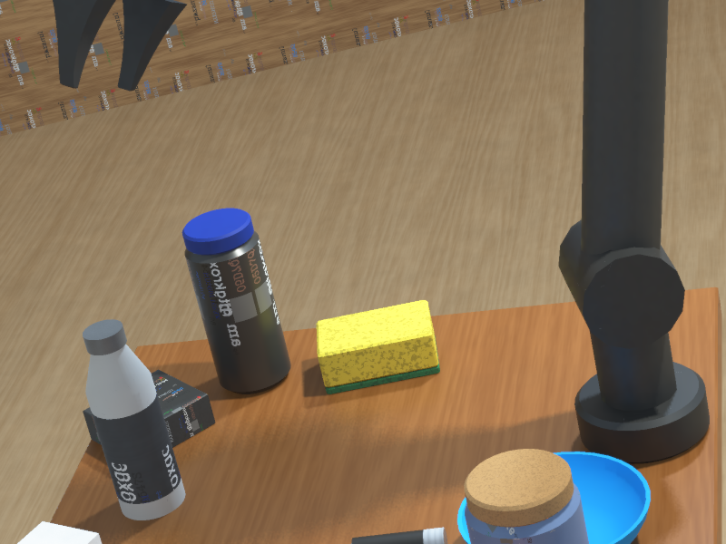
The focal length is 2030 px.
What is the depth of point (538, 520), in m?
1.203
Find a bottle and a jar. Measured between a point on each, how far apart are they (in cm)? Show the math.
Bottle: at (131, 425), depth ~ 148.4 cm
Jar: at (236, 301), depth ~ 161.4 cm
Gap in the image plane ~ 11.3 cm
Depth gap = 161.4 - 148.4 = 13.0 cm
Distance = sqrt(gap in the image plane**2 + depth gap**2) = sqrt(11.3**2 + 13.0**2) = 17.2 cm
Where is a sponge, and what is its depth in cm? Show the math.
Pixel: (377, 347)
Edges: (319, 358), (434, 335)
Size in pixels = sqrt((434 - 319)**2 + (358 - 335)**2) = 117 px
Physical size ~ 9.3 cm
Distance = focal length * physical size / size in pixels = 2030 * 9.3 / 117 = 161.4 cm
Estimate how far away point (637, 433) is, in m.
1.438
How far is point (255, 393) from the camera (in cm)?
165.8
